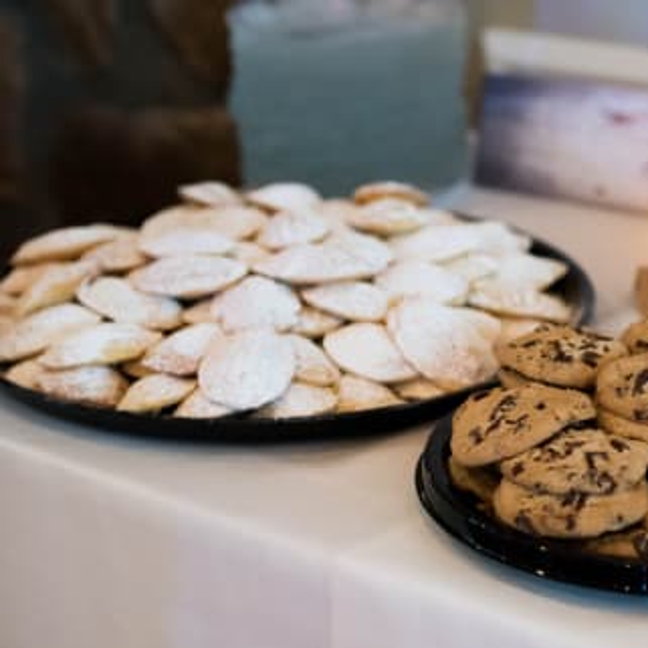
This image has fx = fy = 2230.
<question>Report the depth value at the spot at (487, 297).
(a) 9.0 feet (b) 2.9 feet (c) 5.1 feet</question>
<answer>c</answer>
<question>the spot at (400, 91) vs the powdered sugar cookie located at (130, 303), which is further away
(a) the powdered sugar cookie located at (130, 303) (b) the spot at (400, 91)</question>
<answer>b</answer>
<question>Say how much deeper the spot at (336, 35) sits than the spot at (344, 471).
(a) 1.0 feet (b) 3.7 feet (c) 7.4 feet (d) 1.9 feet</question>
<answer>d</answer>
<question>Calculate the distance from the powdered sugar cookie located at (130, 303) to the spot at (400, 91).
(a) 1.9 feet (b) 3.4 feet</question>
<answer>a</answer>
<question>Can you estimate how far the spot at (344, 471) is from the spot at (336, 35)?
(a) 2.2 feet (b) 4.3 feet (c) 8.4 feet (d) 16.2 feet</question>
<answer>a</answer>
